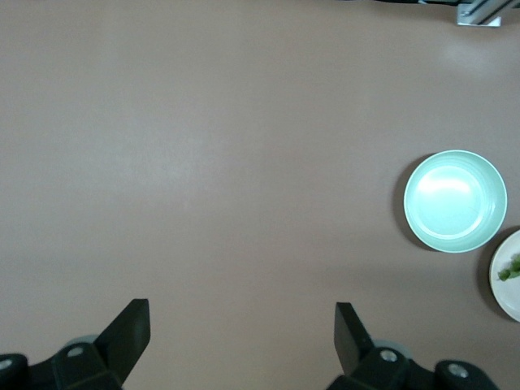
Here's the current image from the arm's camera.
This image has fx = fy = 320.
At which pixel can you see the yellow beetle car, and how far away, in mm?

Yellow beetle car not found.

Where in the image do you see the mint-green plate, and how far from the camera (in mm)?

(456, 201), 621 millimetres

